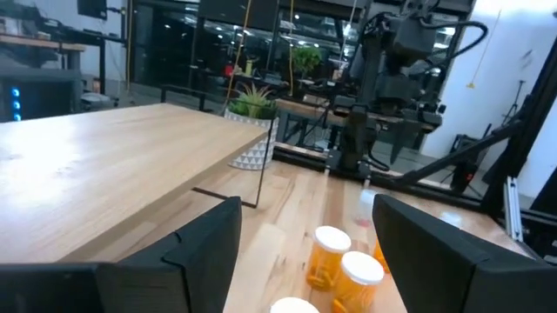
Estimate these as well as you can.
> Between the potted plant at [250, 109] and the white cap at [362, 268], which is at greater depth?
The potted plant.
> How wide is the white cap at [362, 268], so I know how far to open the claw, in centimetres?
4.4 centimetres.
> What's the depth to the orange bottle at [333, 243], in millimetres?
330 millimetres.
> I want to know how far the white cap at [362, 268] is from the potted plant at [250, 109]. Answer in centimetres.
46.1 centimetres.
